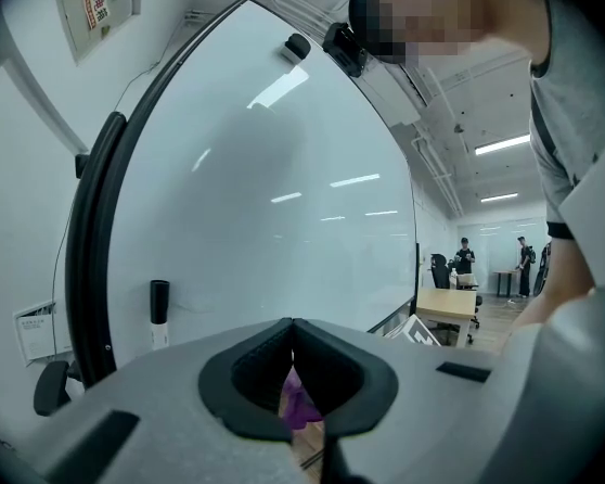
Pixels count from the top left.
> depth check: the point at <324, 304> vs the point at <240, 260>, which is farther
point at <324, 304>
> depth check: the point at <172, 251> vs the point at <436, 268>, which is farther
point at <436, 268>
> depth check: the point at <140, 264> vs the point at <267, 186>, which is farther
point at <267, 186>
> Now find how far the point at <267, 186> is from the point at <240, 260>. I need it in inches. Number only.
4.1
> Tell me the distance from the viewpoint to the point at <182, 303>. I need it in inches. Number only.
5.2
